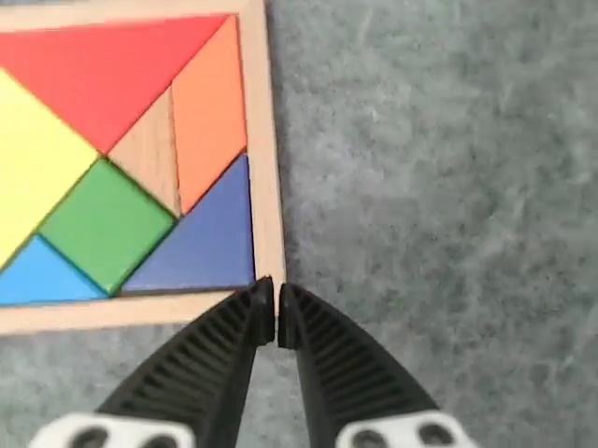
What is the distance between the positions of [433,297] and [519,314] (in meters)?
0.031

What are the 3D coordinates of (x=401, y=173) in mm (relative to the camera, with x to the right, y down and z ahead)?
(40, -17, 157)

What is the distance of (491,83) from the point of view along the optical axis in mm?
155

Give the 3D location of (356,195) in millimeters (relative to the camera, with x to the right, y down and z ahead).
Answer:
(23, -9, 158)

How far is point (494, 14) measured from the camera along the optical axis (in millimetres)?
155

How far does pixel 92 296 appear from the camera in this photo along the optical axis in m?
0.160

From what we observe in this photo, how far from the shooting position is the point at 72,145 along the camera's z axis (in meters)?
0.161

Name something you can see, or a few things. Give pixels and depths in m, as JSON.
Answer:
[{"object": "tan triangle", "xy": [154, 150], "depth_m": 0.156}]

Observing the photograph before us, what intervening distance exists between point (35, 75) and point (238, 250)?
103mm

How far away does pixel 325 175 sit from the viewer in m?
0.159

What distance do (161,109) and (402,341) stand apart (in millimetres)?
123

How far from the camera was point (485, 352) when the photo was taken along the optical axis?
15.4 centimetres

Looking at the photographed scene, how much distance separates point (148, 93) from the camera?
6.26 inches

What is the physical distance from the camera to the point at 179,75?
154 millimetres
